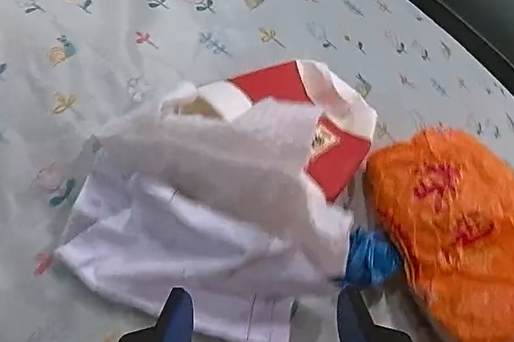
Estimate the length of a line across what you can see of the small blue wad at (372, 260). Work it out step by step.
Physical size ~ 2.9 cm
Opposite edges: (369, 287), (377, 230)
Size in the image = sqrt((377 - 369)**2 + (287 - 230)**2) = 58 px
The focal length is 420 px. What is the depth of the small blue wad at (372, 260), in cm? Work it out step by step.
Distance = focal length * physical size / size in the image = 420 * 2.9 / 58 = 21.0 cm
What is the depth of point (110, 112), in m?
0.195
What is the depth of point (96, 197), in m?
0.162
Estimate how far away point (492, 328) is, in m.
0.173
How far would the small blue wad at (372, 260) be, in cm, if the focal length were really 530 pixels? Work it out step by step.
Distance = focal length * physical size / size in the image = 530 * 2.9 / 58 = 26.5 cm
